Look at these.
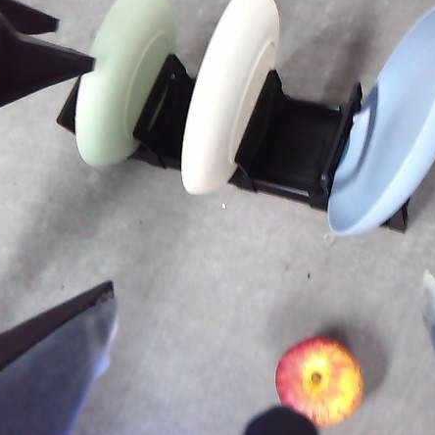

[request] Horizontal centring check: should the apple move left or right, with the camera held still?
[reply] left
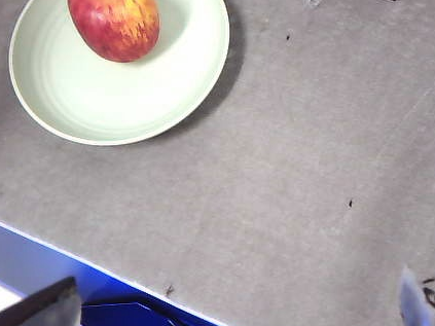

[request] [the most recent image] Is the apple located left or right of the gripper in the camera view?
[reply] left
